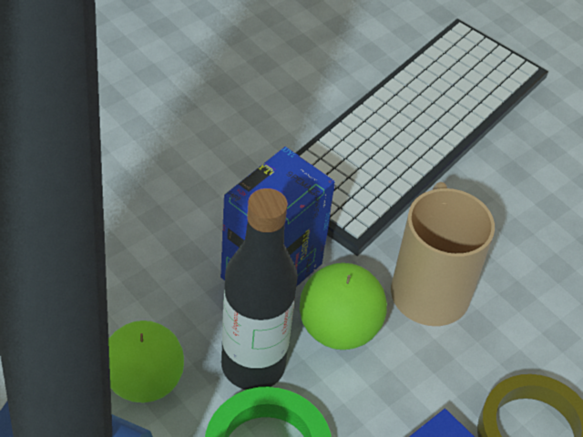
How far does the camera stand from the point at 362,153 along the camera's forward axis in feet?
3.926

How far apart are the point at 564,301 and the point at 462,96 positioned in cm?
27.6

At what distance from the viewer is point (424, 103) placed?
1251mm

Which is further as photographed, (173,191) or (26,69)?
(173,191)

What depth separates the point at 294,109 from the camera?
4.114ft

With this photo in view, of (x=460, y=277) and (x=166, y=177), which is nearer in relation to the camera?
(x=460, y=277)

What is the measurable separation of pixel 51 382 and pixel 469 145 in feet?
2.207

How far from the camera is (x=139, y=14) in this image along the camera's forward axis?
4.378 ft

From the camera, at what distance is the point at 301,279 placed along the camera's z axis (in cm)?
110.2

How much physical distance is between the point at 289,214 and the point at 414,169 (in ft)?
0.792

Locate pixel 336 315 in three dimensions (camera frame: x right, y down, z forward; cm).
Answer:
(4.0, 8.6, 100.8)

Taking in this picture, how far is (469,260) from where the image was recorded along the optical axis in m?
1.008

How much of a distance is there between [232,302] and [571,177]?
1.529 feet

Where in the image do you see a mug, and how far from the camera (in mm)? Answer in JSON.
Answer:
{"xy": [433, 272], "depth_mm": 1022}

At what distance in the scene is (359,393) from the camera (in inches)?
40.63

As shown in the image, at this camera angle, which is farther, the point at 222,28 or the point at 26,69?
the point at 222,28

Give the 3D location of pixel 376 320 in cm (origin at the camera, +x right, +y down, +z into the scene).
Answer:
(7.7, 9.2, 102.0)

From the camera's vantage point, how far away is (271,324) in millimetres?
944
